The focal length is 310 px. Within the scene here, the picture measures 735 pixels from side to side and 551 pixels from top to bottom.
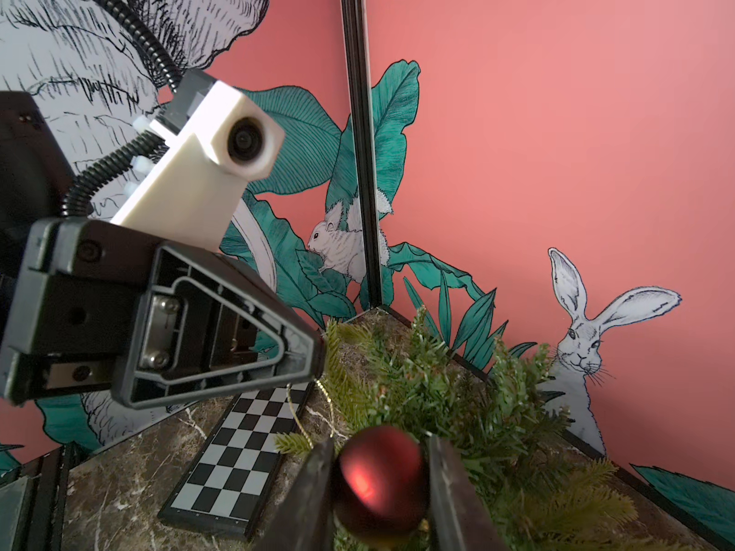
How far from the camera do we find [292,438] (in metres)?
0.184

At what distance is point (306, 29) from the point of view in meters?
0.586

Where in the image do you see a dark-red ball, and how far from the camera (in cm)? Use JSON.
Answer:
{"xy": [380, 482], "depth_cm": 7.1}

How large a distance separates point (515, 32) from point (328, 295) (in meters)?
0.621

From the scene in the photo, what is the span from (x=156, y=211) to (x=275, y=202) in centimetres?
54.4

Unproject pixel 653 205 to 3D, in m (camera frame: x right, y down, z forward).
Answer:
(0.346, -0.079, 0.365)

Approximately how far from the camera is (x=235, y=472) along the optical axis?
0.484 metres

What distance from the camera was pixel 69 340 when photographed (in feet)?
0.355

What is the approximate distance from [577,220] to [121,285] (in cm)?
51.1

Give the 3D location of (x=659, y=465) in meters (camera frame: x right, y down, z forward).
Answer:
(0.430, 0.260, 0.433)

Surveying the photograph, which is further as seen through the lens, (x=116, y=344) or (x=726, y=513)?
(x=726, y=513)

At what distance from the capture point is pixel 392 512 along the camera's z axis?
0.070m

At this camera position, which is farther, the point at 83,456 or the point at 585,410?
the point at 83,456

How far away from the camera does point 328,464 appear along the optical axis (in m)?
0.081

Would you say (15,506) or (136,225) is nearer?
(136,225)

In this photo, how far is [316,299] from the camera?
0.807 m

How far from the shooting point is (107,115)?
0.465m

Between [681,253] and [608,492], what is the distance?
1.016 feet
